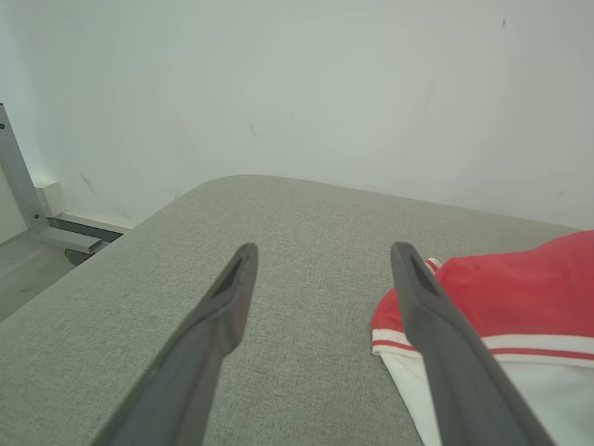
the garment at (562, 304) camera depth (millimeters)	189
farther of pixel (188, 95) and pixel (134, 331)	pixel (188, 95)
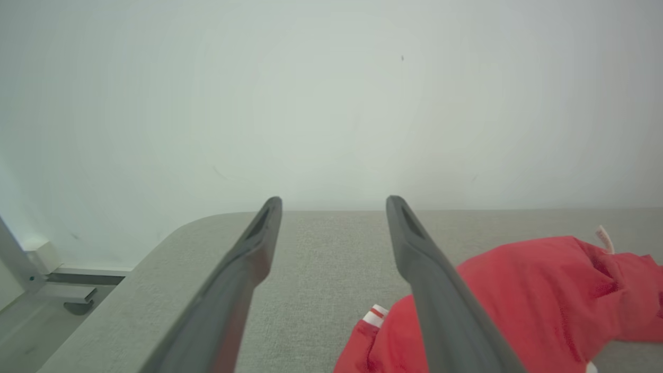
the garment at (520, 291) camera depth (millimeters)	186
farther of pixel (146, 17) and pixel (67, 209)	pixel (67, 209)
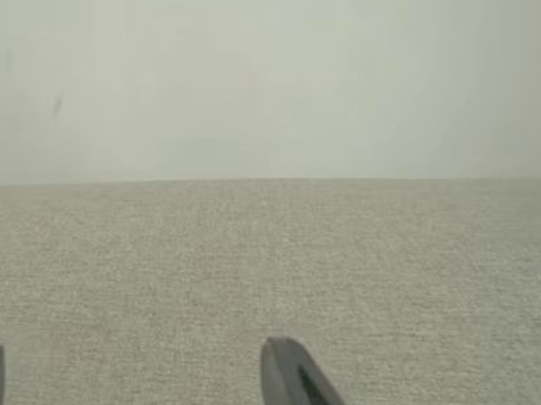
pixel (79, 157) camera depth (millimeters)	511
farther of pixel (436, 271) and pixel (303, 67)	pixel (303, 67)
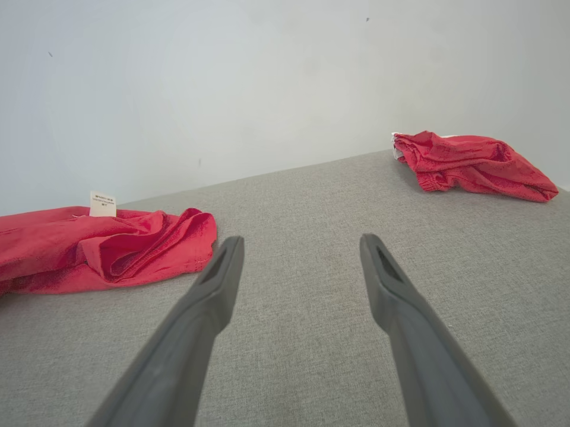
pixel (393, 243) camera depth (millimeters)	262
farther of the garment at (62, 249) and pixel (172, 69)	pixel (172, 69)
